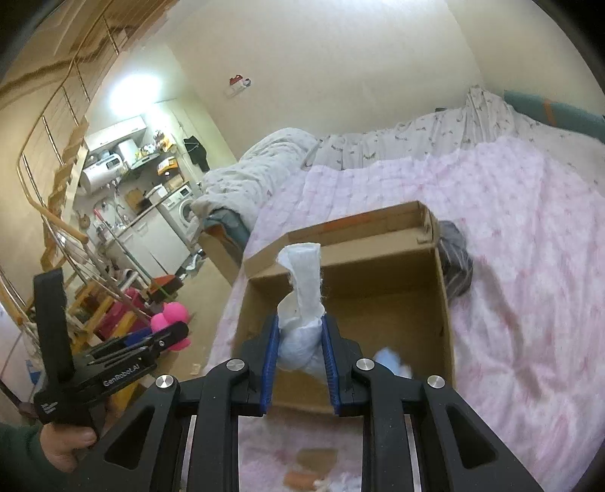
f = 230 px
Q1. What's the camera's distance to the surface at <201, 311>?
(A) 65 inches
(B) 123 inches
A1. A

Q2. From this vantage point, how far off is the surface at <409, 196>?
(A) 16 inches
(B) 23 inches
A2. B

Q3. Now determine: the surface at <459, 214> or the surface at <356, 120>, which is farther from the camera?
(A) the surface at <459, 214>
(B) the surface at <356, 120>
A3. B

